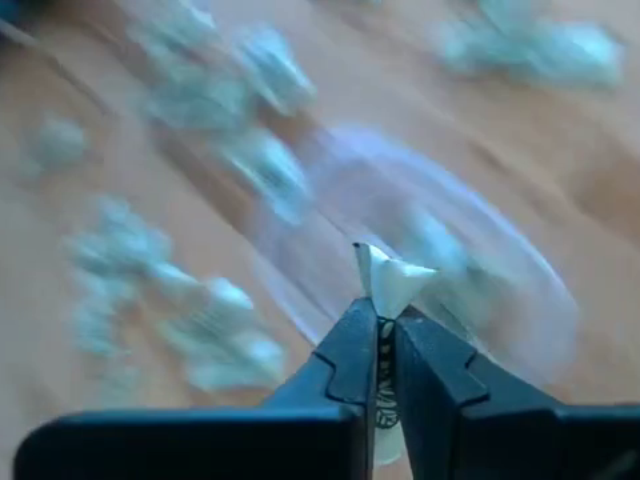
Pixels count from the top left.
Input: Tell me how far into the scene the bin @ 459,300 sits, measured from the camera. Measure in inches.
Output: Around 8.4 inches.
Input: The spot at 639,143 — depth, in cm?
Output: I'd estimate 20.5 centimetres.
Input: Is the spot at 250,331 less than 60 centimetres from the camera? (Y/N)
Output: Y.
